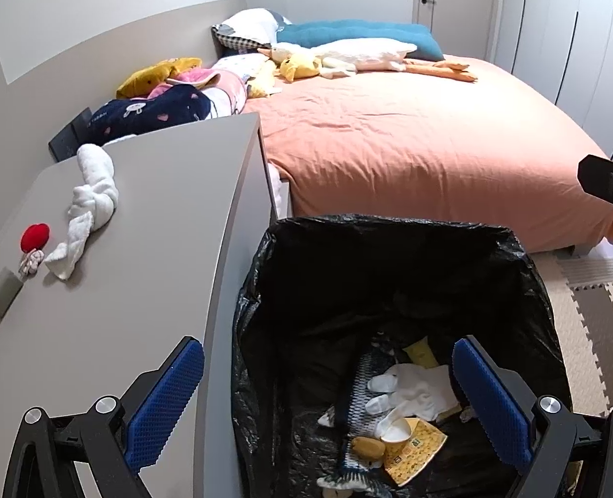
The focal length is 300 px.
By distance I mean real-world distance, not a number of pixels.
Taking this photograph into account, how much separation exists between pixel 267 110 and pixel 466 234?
3.166 ft

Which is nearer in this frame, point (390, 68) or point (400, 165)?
point (400, 165)

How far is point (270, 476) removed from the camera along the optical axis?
217mm

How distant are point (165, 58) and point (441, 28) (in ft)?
8.674

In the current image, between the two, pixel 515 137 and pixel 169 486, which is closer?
pixel 169 486

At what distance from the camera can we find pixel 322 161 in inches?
32.72

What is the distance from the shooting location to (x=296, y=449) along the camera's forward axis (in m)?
0.365

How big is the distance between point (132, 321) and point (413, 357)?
1.285 feet

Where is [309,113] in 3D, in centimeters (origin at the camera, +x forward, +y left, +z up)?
(102.6, -0.6, 48.9)

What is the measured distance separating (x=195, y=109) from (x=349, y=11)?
8.260 feet

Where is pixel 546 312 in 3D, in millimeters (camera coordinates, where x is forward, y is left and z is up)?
(253, -263, -68)

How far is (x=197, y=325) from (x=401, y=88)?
133.5 cm

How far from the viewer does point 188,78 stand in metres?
0.730

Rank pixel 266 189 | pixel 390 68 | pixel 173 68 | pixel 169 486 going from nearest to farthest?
pixel 169 486, pixel 266 189, pixel 173 68, pixel 390 68

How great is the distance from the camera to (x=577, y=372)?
697mm

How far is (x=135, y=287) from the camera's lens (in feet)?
0.736

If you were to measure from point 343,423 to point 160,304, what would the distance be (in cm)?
29.0

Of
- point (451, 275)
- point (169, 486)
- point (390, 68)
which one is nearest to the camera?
point (169, 486)

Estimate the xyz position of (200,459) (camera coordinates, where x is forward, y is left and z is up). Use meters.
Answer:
(0.144, 0.067, -0.125)

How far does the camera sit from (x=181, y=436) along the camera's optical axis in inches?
5.85

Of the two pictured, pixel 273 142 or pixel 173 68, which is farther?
pixel 273 142

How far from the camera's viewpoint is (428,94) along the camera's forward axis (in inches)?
44.24

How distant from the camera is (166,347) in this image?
7.43 inches
